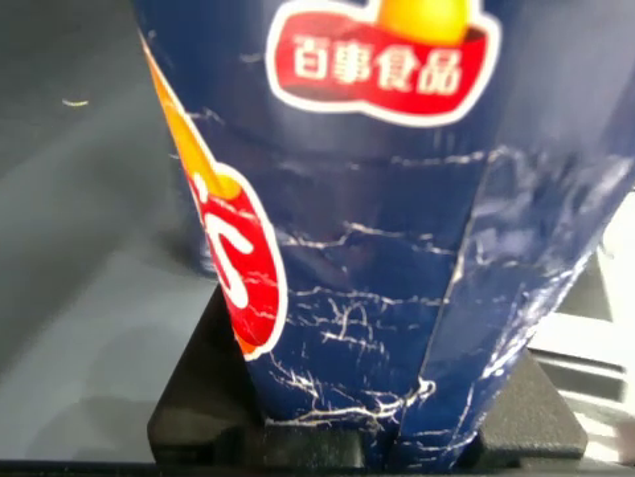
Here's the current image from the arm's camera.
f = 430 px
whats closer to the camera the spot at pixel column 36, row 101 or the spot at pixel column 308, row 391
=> The spot at pixel column 308, row 391
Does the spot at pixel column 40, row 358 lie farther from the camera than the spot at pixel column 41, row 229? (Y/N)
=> N
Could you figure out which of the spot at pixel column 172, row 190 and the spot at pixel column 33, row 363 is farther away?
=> The spot at pixel column 172, row 190
